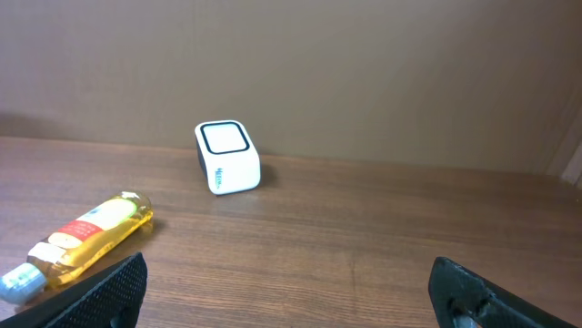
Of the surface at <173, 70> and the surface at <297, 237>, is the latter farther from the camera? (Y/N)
N
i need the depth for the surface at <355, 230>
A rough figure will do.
around 0.41 meters
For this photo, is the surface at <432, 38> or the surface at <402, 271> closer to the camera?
the surface at <402, 271>
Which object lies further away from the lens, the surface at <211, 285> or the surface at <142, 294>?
the surface at <211, 285>
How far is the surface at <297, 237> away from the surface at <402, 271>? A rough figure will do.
around 0.13 meters
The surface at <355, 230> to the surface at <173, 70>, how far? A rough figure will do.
around 0.45 meters
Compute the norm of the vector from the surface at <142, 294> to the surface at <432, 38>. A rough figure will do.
around 0.57 meters
